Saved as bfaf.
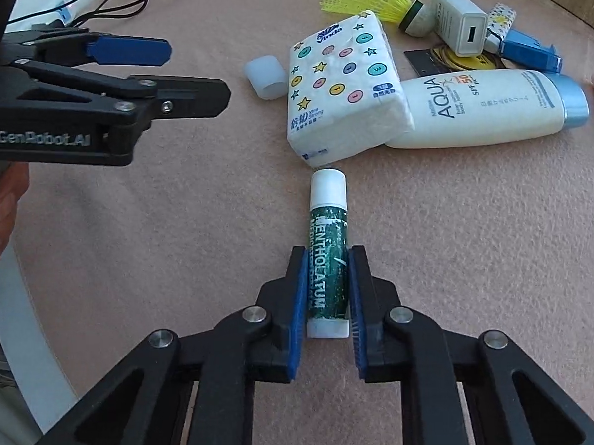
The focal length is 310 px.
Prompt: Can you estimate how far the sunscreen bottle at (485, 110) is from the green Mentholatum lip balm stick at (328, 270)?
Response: 10.9cm.

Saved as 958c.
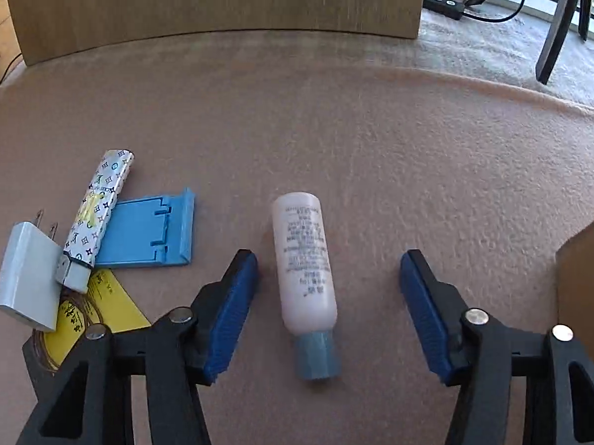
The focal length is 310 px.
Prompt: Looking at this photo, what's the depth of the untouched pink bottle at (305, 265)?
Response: 11.2cm.

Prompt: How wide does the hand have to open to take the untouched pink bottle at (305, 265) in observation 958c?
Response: 2.1cm.

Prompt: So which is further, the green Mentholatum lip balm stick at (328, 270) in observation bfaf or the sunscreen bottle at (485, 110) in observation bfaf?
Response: The sunscreen bottle.

